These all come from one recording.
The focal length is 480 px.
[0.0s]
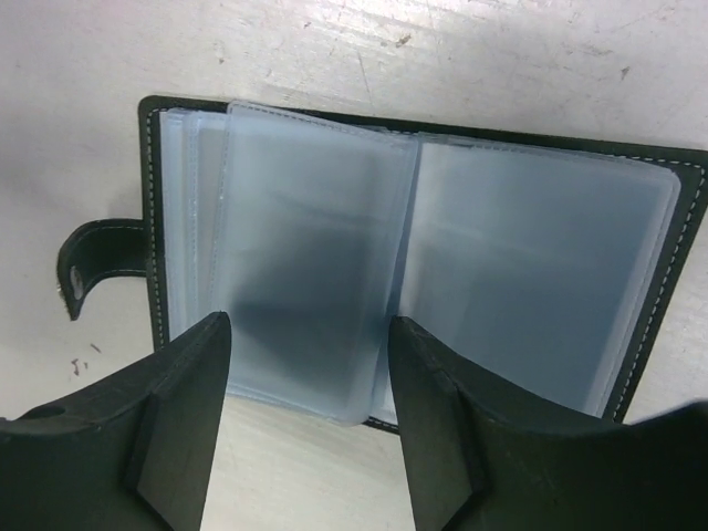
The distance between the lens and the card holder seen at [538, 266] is 5.4 in.
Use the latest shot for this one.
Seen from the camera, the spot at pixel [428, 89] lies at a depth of 5.1 in.
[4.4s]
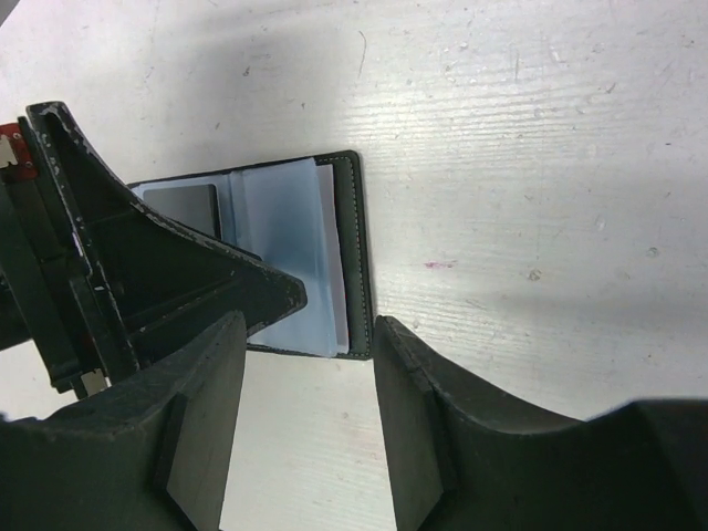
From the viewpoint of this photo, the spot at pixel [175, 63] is 10.4 in away.
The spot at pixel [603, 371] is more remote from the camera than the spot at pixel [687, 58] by 1.1 in.
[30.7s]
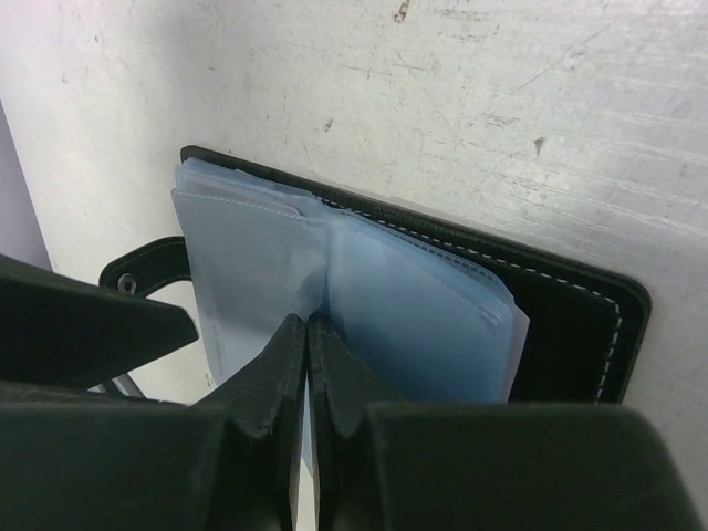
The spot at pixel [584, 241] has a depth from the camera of 3.4 in.
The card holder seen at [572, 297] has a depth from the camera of 3.5 in.
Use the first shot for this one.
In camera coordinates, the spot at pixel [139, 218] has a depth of 6.3 in.
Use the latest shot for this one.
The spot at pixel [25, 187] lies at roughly 19.8 in from the camera.
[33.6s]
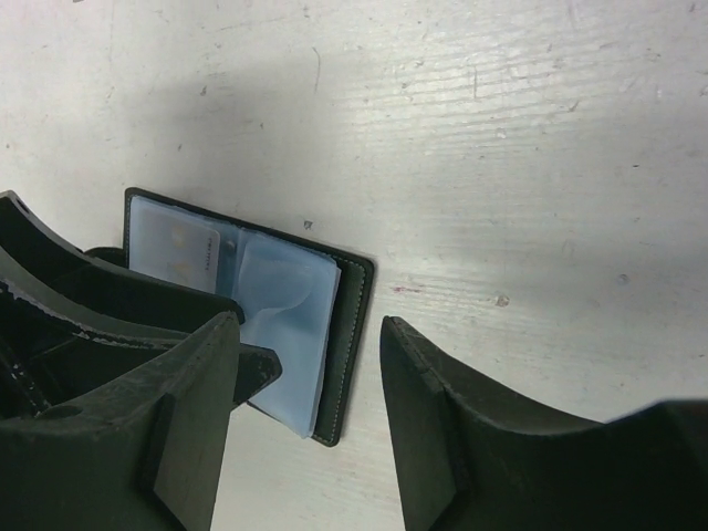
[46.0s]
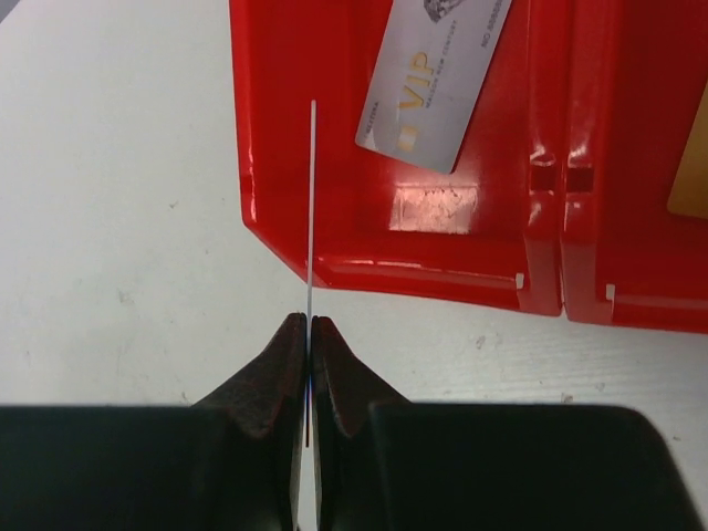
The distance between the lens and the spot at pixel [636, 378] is 8.5 in.
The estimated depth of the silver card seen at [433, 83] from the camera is 8.8 in.
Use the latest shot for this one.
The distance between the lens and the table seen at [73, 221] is 15.3 in.
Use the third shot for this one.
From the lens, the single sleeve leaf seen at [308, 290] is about 5.4 in away.
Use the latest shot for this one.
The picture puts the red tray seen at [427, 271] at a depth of 8.0 in.
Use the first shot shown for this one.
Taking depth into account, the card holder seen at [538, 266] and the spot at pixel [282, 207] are 3.0 in apart.
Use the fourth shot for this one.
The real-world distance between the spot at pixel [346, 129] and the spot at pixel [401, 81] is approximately 1.2 in.
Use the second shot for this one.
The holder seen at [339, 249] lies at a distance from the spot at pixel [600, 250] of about 4.4 in.
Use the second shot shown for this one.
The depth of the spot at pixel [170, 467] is 2.7 in.
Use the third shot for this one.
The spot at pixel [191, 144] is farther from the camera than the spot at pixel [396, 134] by 2.8 in.
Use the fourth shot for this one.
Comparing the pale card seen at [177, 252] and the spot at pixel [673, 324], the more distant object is the pale card seen at [177, 252].
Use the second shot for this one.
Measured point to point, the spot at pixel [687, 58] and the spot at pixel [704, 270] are 3.1 in apart.
